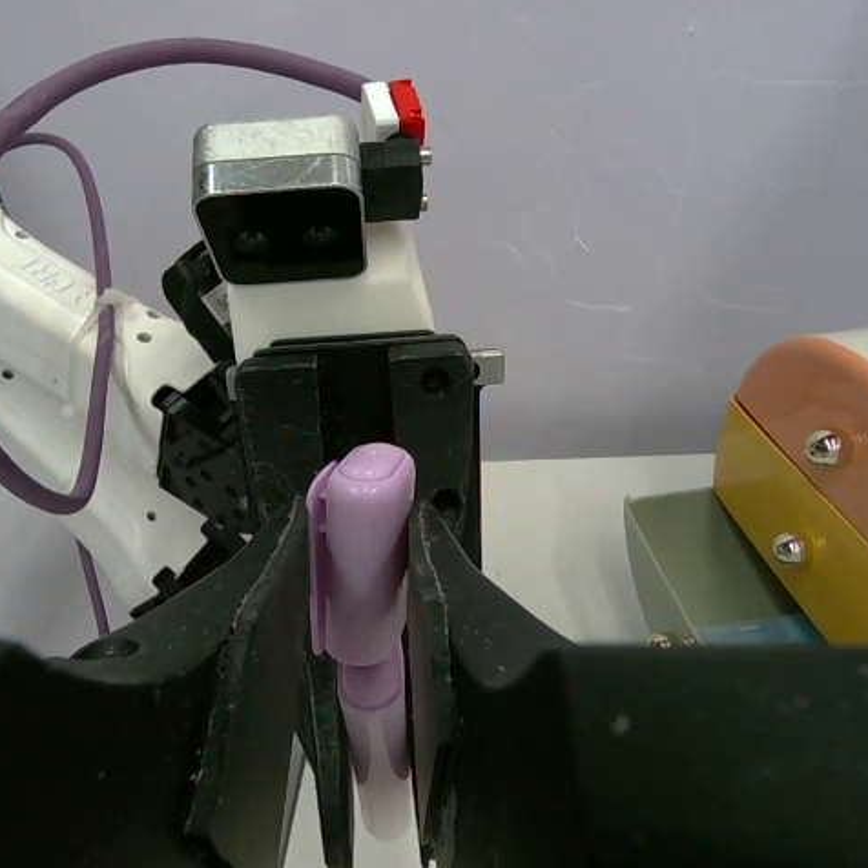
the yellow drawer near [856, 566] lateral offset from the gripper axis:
right by 25.1 cm
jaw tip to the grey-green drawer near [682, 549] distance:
44.4 cm
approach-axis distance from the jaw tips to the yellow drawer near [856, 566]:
10.5 cm
